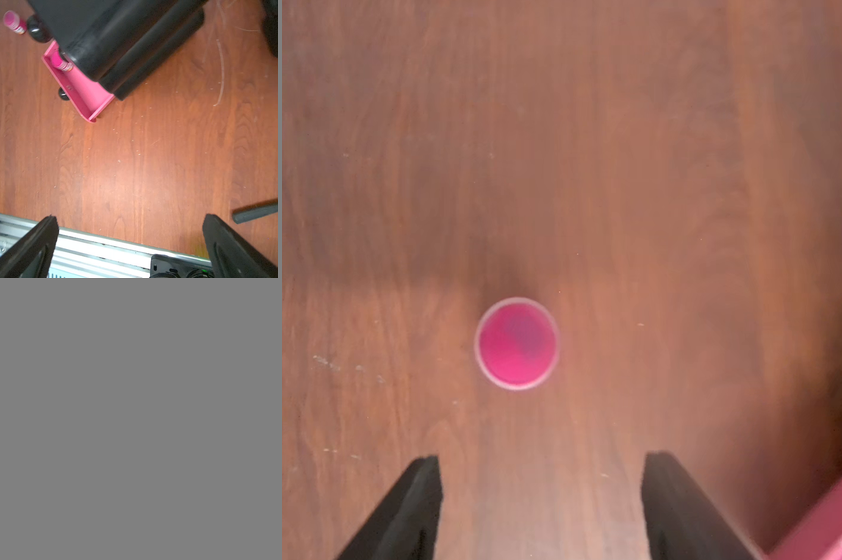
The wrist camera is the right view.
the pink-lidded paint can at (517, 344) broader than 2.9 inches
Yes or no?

No

